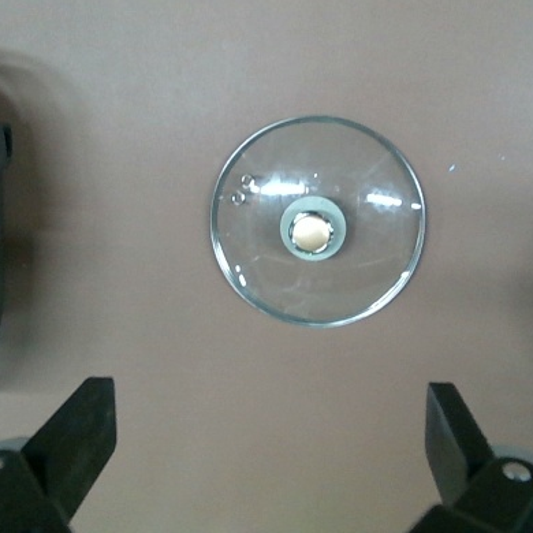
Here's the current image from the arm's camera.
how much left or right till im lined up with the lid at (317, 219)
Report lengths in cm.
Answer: Right: 2.3 cm.
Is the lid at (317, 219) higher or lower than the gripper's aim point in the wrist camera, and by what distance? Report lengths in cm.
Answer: Up: 2.0 cm.
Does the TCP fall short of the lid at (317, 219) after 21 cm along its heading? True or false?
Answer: True.
